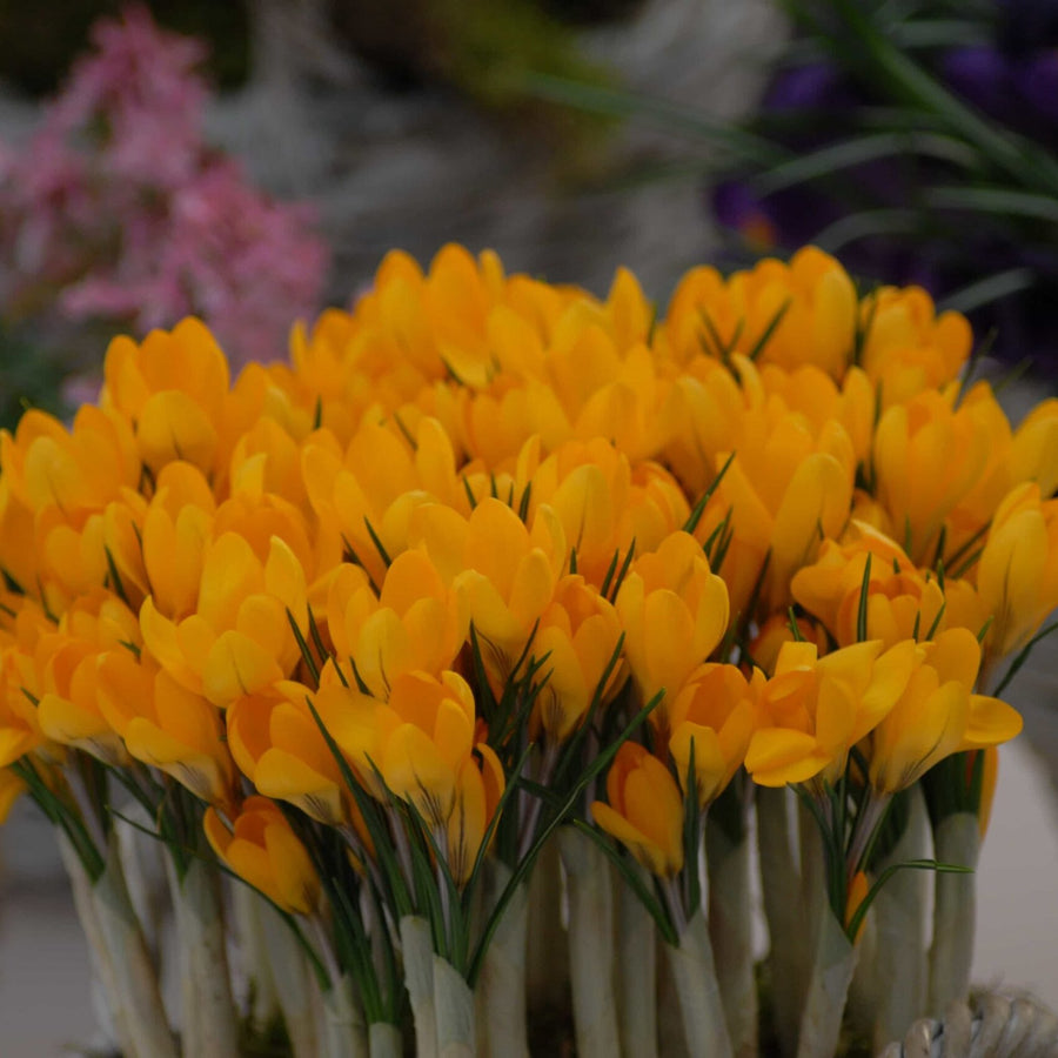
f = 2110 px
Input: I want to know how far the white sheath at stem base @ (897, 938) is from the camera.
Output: roughly 430 mm
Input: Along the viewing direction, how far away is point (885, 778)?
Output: roughly 389 mm
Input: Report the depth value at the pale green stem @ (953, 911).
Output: roughly 432 mm
